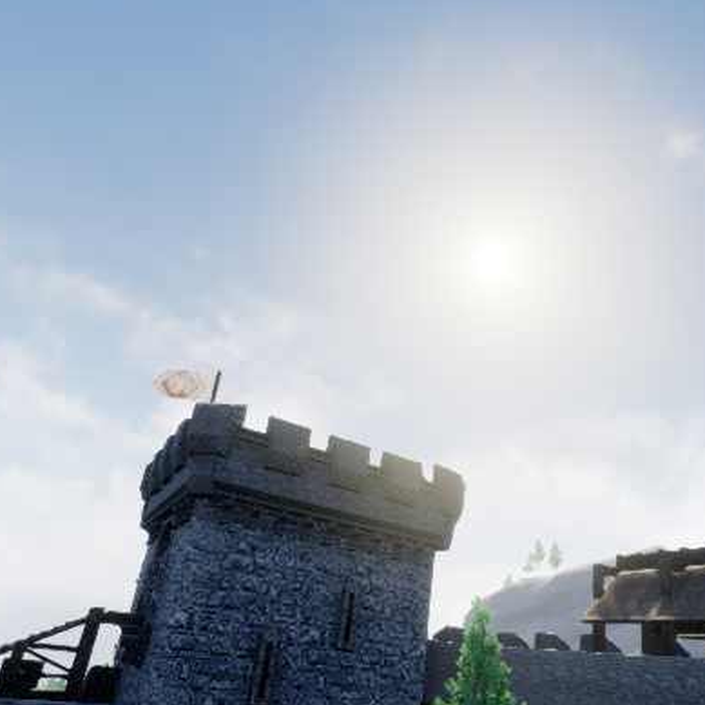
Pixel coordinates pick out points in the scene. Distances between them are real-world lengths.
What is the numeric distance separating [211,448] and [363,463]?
5728mm

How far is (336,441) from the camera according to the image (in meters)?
22.6

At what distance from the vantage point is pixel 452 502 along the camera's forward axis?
2364cm

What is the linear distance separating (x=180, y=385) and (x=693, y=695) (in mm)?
23676

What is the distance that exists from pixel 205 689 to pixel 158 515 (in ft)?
28.8

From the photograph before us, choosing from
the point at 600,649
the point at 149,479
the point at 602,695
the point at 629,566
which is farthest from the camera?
the point at 149,479

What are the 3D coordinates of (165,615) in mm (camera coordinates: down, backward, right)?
(8977, -19018, -6128)

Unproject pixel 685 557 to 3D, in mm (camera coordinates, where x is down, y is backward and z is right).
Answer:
(7678, -19227, 12191)

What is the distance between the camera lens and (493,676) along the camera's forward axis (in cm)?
1333

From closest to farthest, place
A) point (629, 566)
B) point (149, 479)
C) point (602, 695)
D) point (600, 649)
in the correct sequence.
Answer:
point (602, 695) → point (600, 649) → point (629, 566) → point (149, 479)

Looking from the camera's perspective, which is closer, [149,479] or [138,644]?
[138,644]

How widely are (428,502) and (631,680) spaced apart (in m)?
9.84

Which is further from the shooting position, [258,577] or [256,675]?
[258,577]

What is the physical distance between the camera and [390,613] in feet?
70.3

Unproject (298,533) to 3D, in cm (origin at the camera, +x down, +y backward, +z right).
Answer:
(701, -2113, -195)

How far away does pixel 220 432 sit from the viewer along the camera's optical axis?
801 inches

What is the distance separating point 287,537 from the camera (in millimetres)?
20895

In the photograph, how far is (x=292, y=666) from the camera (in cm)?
1917

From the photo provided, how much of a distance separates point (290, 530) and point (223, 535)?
96.1 inches

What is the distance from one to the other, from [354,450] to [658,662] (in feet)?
41.9

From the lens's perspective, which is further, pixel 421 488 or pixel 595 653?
pixel 421 488

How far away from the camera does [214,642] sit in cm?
1847

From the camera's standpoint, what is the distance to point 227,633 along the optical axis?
61.5 feet
